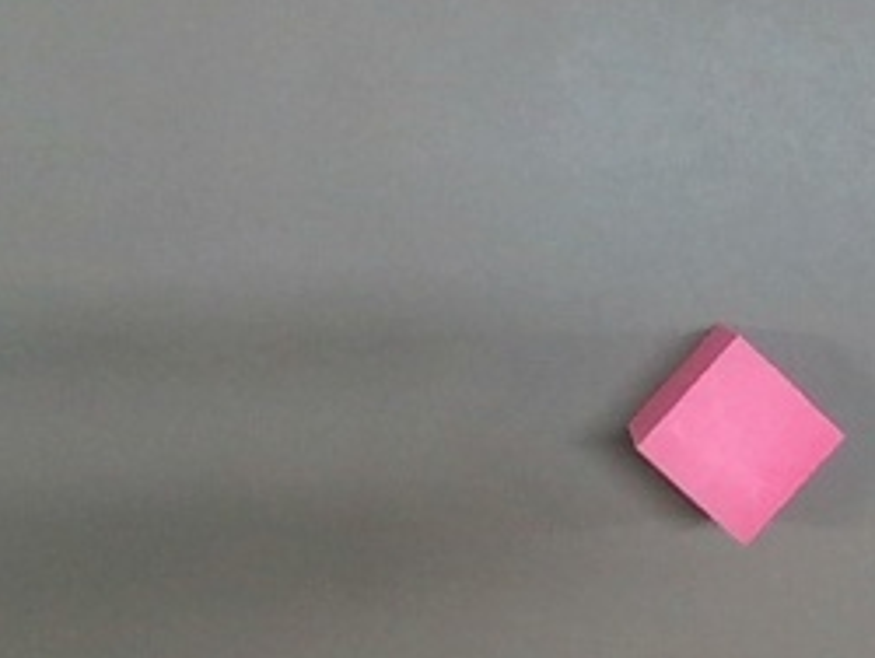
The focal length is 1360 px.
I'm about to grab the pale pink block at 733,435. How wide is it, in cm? 6.6cm
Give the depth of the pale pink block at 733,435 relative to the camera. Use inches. 20.8in
